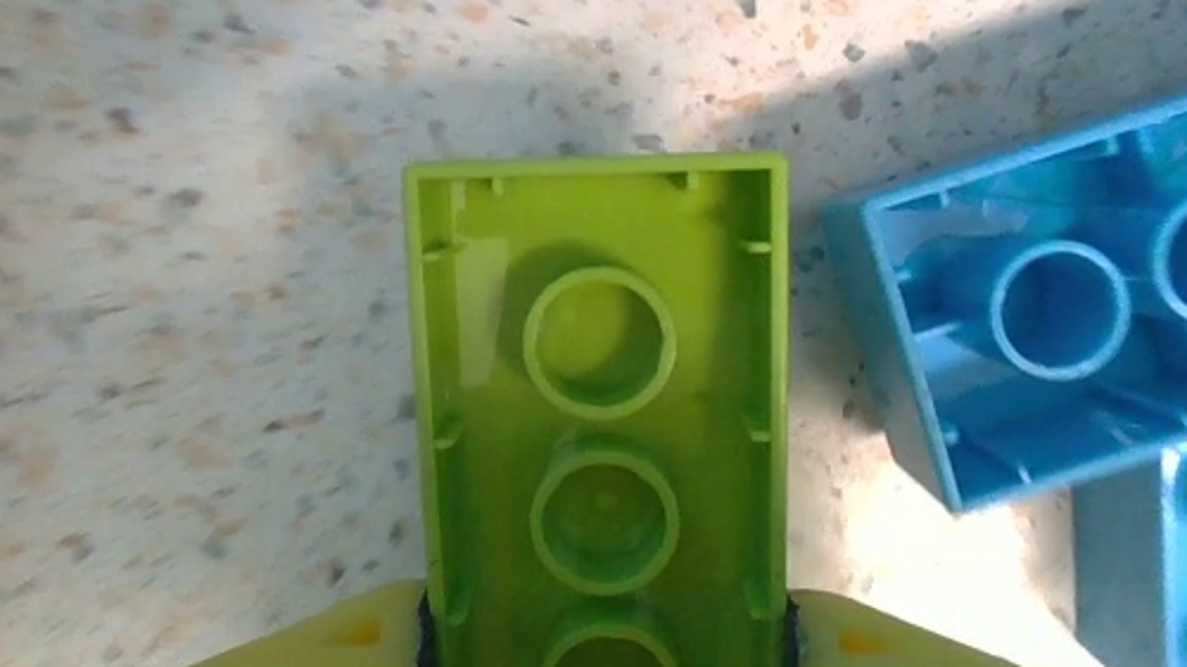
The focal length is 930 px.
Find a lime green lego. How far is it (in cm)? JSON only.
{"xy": [597, 297], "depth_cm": 8.6}
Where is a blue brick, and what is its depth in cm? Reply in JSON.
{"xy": [1100, 297], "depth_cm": 8.8}
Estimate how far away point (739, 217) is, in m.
0.085
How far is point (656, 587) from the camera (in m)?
0.089
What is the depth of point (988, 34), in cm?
10.6
